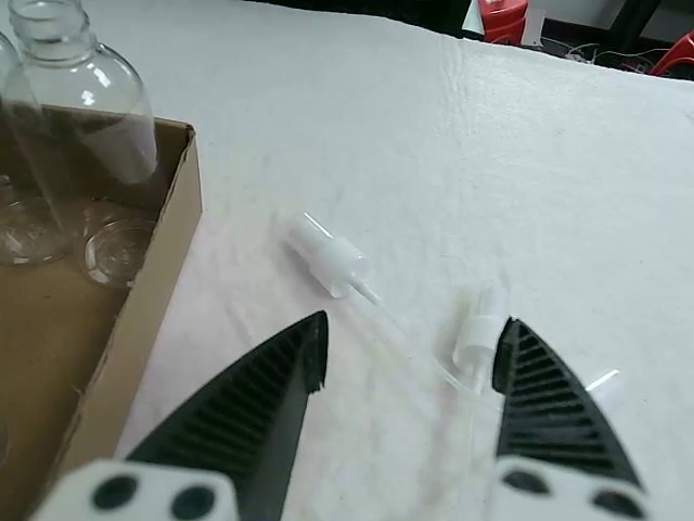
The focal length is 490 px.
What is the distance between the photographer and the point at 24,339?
192 mm

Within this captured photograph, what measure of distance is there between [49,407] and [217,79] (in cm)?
20.9

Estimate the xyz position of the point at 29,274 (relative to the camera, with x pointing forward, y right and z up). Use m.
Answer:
(0.208, -0.131, -0.008)

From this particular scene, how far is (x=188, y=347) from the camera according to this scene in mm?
200

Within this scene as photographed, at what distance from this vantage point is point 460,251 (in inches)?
9.87

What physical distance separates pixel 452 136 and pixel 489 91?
6.0cm

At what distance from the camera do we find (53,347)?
0.628ft

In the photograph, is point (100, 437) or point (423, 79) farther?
point (423, 79)

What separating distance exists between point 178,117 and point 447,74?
0.605ft

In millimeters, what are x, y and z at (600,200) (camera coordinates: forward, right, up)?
(289, 151, 32)

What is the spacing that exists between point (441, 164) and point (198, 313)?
6.40 inches

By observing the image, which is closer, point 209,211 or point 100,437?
point 100,437

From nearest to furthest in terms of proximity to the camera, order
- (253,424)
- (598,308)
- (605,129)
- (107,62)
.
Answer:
(253,424)
(107,62)
(598,308)
(605,129)

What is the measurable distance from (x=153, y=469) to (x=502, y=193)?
246 millimetres

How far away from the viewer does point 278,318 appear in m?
0.214

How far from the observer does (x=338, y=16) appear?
1.218ft

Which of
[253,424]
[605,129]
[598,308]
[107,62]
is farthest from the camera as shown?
[605,129]

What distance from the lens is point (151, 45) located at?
31.7 centimetres

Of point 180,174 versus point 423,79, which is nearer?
point 180,174

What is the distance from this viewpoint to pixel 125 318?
0.512 ft

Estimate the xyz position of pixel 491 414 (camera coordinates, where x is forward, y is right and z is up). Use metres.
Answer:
(0.202, 0.061, -0.065)

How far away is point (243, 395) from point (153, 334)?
0.106m

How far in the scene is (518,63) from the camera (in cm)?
36.6
